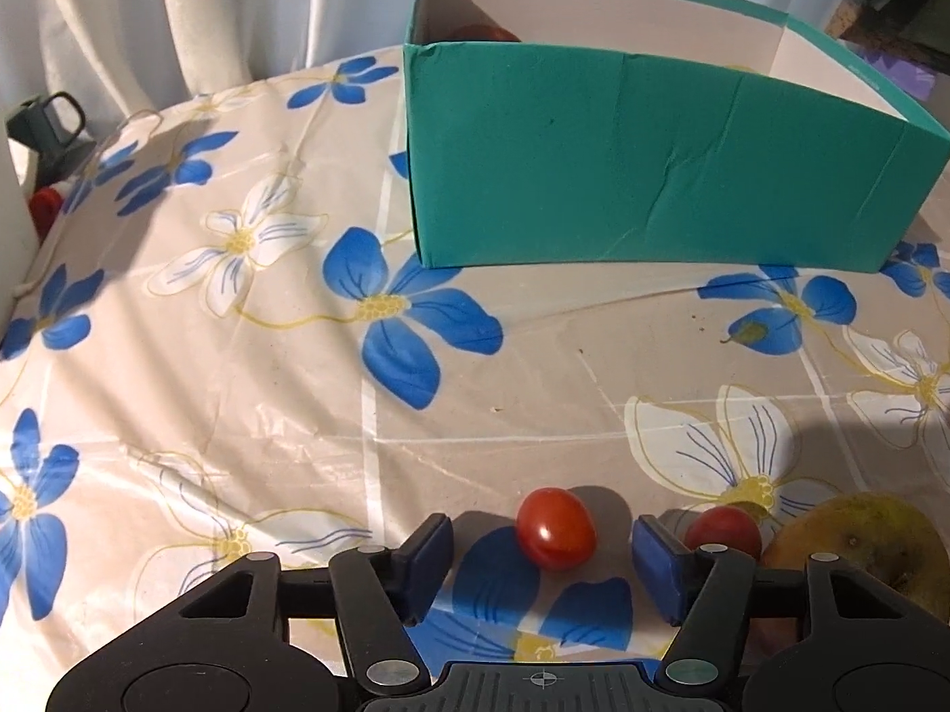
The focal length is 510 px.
Prompt: Scanning the photo from its left edge to its right, does the centre come before or after the yellow-green apple?
[A] after
[B] before
Response: [B]

Prompt: Which side should I shove the yellow-green apple from, right or left, so it slides out of the frame across the more distant side edge?
[A] right
[B] left
Response: [A]

